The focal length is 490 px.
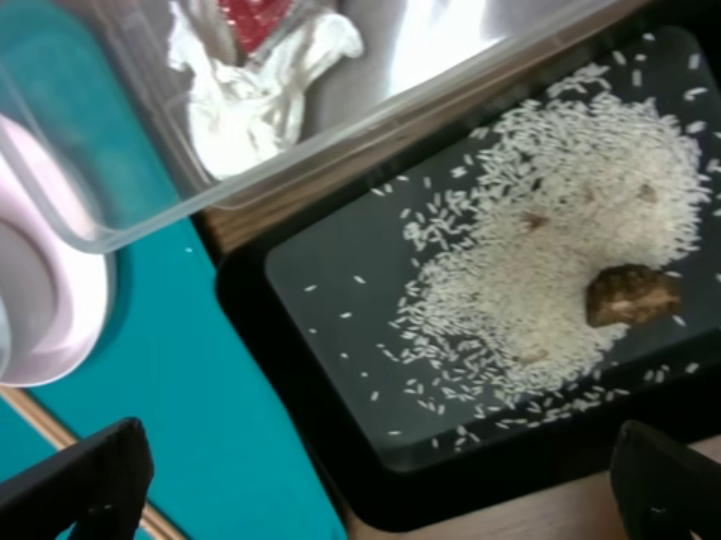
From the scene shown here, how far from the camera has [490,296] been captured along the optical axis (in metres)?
0.264

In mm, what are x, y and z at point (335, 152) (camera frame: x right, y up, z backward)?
(-13, 64, -265)

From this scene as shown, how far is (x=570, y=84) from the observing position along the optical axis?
227 millimetres

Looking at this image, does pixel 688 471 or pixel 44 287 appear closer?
pixel 688 471

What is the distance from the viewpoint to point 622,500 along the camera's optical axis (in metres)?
0.089

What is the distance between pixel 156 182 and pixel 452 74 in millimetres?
179

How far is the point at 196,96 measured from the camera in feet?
0.752

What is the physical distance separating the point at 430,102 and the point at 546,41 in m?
0.060

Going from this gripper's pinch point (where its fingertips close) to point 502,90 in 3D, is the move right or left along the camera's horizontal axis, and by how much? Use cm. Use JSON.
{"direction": "right", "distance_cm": 5.8}

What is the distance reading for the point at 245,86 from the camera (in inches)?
8.75

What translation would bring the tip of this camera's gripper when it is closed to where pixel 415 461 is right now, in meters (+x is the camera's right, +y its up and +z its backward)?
(0.032, -0.087, -0.214)

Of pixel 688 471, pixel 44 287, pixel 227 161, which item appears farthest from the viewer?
pixel 44 287

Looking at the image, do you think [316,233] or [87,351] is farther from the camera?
[87,351]

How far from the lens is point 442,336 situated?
0.279 metres

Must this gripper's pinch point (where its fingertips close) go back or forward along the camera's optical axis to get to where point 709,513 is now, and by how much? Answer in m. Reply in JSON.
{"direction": "back", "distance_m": 0.029}

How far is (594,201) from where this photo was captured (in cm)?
23.7

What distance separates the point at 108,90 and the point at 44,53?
0.044 m

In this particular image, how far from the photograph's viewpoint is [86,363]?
13.77 inches

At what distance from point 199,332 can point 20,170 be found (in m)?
0.153

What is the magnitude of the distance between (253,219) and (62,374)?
0.173 metres

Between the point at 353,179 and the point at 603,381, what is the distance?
17.6 cm

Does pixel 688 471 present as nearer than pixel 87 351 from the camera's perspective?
Yes

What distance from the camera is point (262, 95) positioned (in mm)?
224

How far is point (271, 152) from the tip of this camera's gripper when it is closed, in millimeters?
169

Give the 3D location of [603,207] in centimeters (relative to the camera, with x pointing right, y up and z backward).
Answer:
(12.1, 3.1, -23.7)

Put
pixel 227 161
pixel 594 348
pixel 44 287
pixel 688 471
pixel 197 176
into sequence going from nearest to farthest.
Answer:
pixel 688 471 < pixel 227 161 < pixel 594 348 < pixel 197 176 < pixel 44 287

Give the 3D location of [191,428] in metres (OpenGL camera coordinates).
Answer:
(-0.118, -0.111, -0.344)
